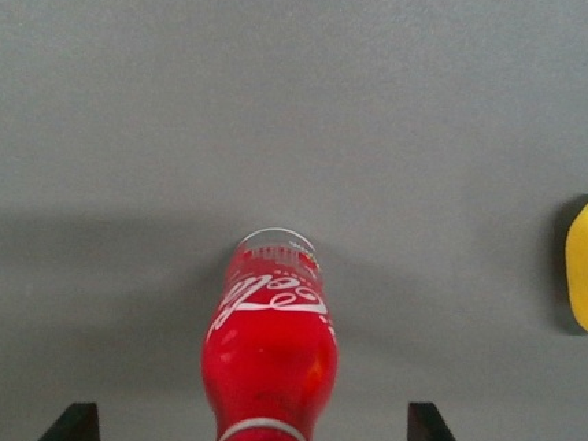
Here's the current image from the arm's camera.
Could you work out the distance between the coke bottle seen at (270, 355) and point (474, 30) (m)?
Approx. 0.21 metres.

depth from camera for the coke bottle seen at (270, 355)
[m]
Approx. 0.17 metres.

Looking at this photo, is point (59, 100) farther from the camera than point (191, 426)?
No.

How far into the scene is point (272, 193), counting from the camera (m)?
Approx. 0.29 metres.

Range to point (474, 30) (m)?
Approx. 0.28 metres.

